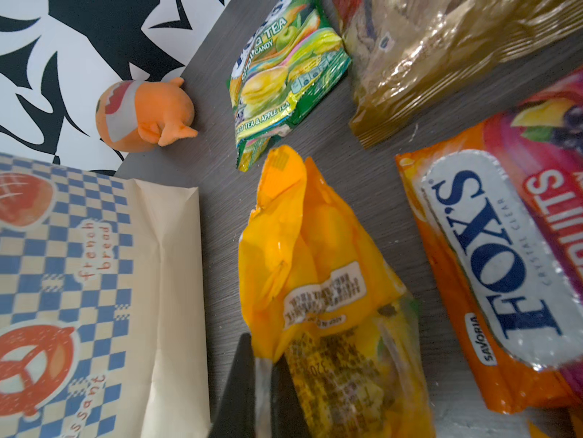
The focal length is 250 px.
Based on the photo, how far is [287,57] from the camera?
228 mm

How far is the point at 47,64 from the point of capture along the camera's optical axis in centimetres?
37.7

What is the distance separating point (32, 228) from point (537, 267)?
30.5 cm

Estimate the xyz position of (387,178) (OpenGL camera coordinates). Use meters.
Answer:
(0.070, 0.028, -0.185)

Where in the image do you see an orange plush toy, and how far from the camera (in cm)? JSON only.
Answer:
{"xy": [144, 114], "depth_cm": 33.7}

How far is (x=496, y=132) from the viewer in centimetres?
13.0

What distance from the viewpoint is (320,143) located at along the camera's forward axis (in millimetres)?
228

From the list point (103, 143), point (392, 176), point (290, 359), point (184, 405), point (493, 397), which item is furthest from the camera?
point (103, 143)

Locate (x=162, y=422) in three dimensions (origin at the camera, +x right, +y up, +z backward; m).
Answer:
(-0.113, -0.166, -0.206)

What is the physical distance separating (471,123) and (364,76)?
7.2cm

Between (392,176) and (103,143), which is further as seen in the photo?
(103,143)

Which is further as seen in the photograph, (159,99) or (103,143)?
(103,143)

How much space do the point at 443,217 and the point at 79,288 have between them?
0.841ft

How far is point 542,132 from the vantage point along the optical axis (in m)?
0.118

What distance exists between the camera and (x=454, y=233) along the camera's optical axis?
138 millimetres

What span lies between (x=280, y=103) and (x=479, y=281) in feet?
0.589

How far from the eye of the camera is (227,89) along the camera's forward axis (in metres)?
0.324

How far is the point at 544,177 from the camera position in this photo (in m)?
0.114
